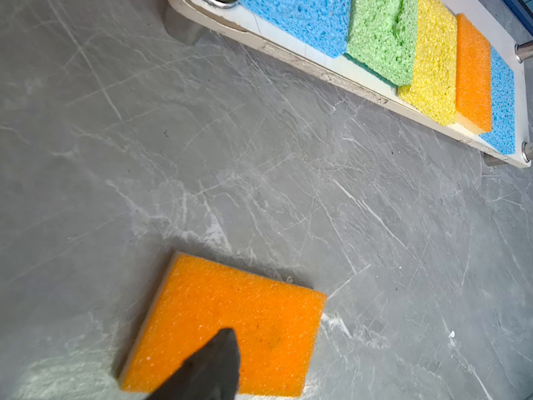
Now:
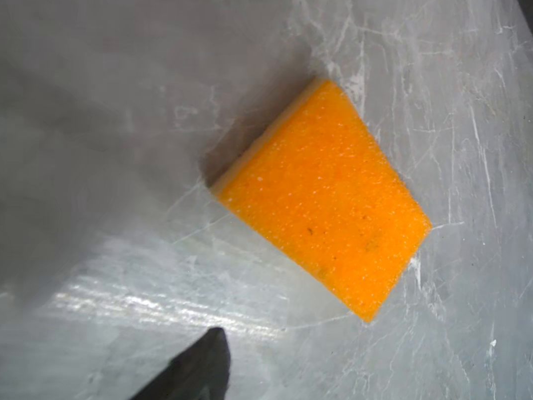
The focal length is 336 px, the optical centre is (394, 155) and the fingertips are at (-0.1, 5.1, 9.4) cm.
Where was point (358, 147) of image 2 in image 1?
[225, 285]
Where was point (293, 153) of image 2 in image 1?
[169, 323]
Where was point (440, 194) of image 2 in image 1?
[335, 258]
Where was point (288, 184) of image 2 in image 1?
[175, 347]
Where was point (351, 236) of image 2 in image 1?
[251, 347]
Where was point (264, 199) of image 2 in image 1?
[159, 368]
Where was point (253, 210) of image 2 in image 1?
[153, 381]
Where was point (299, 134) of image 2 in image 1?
[168, 308]
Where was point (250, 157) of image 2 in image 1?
[137, 345]
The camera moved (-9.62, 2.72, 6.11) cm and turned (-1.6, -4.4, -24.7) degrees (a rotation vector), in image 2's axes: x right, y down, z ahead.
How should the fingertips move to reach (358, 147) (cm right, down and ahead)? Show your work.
Same point in image 1: (225, 285)
Lens distortion: small
With the camera's turn undone = (225, 285) rotated by (1.6, 4.4, 24.7) degrees = (222, 197)
Shift in x = 222 - 358 = -136 px
Pixels from centre = 222 - 394 = -172 px
Depth = (focal length × move right - pixels from centre × move ahead) / shift = (336 × (-9.62) - (-172) × 6.11) / (-136) = (-3232.32 - (-1050.92)) / (-136) = -2181.4 / (-136) = 16.0 cm
Right of the camera = (x - centre x) × depth / focal length = (358 - 394) × 16.0 / 336 = -1.7 cm
Down from the camera = (y - centre y) × depth / focal length = (147 - 155) × 16.0 / 336 = -0.4 cm
Offset = (right, down, depth) - fingertips = (-1.7, -0.4, 16.0) - (-0.1, 5.1, 9.4) = (-1.6, -5.5, 6.6) cm
Is that point where the fingertips would close? no
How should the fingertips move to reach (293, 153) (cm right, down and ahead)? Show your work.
Same point in image 1: (169, 323)
Lens distortion: small
With the camera's turn undone = (169, 323) rotated by (1.6, 4.4, 24.7) degrees = (162, 207)
Shift in x = 162 - 293 = -131 px
Pixels from centre = 162 - 394 = -232 px
Depth = (focal length × move right - pixels from centre × move ahead) / shift = (336 × (-9.62) - (-232) × 6.11) / (-131) = (-3232.32 - (-1417.52)) / (-131) = -1814.8 / (-131) = 13.9 cm
Right of the camera = (x - centre x) × depth / focal length = (293 - 394) × 13.9 / 336 = -4.2 cm
Down from the camera = (y - centre y) × depth / focal length = (153 - 155) × 13.9 / 336 = -0.1 cm
Offset = (right, down, depth) - fingertips = (-4.2, -0.1, 13.9) - (-0.1, 5.1, 9.4) = (-4.1, -5.2, 4.5) cm
Is that point where the fingertips would close? no
